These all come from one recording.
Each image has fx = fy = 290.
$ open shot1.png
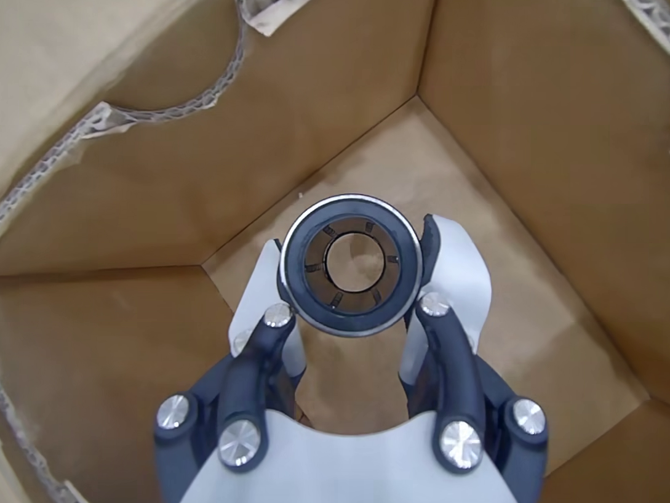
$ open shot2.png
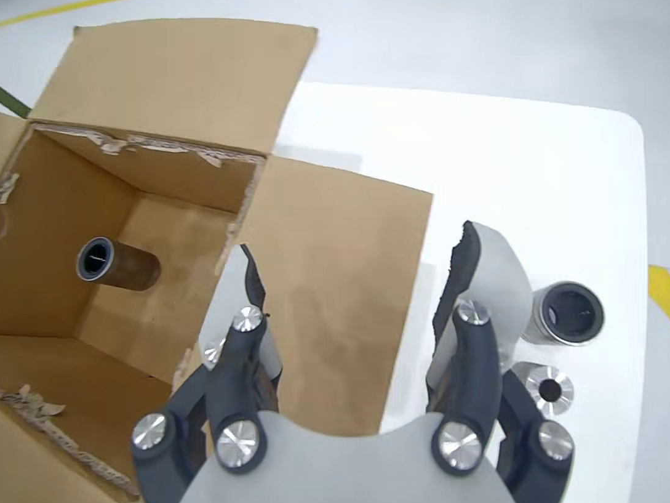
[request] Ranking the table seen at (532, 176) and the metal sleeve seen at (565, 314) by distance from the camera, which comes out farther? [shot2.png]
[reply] The table.
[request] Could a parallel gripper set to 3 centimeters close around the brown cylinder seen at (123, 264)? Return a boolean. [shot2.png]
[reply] False
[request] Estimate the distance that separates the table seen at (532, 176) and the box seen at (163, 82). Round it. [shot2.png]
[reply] About 39 centimeters.
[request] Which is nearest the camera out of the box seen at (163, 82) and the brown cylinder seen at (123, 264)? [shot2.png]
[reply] The box.
